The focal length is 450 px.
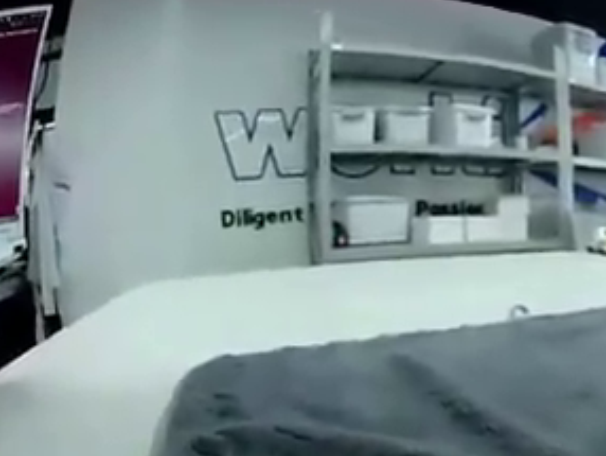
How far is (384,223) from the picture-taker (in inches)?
101.31

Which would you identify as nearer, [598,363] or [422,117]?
[598,363]

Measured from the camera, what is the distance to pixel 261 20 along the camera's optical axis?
2858mm

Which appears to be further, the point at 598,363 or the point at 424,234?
the point at 424,234

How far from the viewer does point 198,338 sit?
20.15 inches

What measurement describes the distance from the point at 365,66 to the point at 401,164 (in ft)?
2.371

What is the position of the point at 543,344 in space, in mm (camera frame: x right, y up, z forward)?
(215, -103, 353)

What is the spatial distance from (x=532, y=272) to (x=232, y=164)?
227.4 centimetres

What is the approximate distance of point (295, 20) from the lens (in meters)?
2.890

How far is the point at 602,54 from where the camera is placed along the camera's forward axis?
3210 millimetres

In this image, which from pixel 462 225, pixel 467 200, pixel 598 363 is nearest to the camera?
pixel 598 363

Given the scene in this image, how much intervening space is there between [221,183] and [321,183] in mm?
836

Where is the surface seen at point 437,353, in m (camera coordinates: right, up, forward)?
(0.115, -0.108, 0.365)

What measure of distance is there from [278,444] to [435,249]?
230.9 centimetres

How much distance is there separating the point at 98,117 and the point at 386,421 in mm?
2877

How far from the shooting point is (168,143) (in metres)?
2.773

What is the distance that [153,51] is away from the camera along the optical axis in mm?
2713

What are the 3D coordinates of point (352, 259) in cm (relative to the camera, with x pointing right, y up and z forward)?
(27.5, -17.5, 246.8)

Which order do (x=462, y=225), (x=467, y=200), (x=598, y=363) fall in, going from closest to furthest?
1. (x=598, y=363)
2. (x=462, y=225)
3. (x=467, y=200)

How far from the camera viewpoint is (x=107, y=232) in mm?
2662

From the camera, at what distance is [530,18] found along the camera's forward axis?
121.63 inches

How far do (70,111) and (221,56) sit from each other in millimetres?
1034
